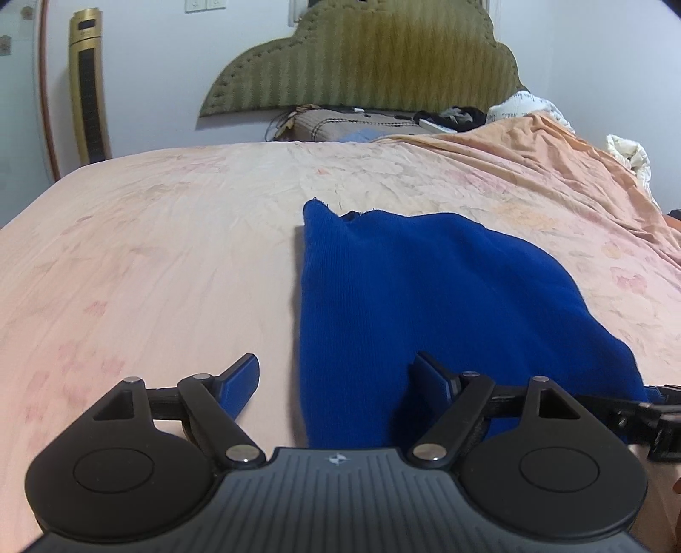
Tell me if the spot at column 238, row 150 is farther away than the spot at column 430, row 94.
no

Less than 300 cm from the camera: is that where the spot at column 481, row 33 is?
yes

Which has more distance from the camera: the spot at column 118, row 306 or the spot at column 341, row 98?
spot at column 341, row 98

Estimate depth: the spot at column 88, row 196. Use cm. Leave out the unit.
38.0

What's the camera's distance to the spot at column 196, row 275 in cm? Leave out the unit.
25.2

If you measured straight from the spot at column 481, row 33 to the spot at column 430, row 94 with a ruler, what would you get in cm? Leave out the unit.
54.5

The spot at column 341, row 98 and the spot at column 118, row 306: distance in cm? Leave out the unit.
138.6

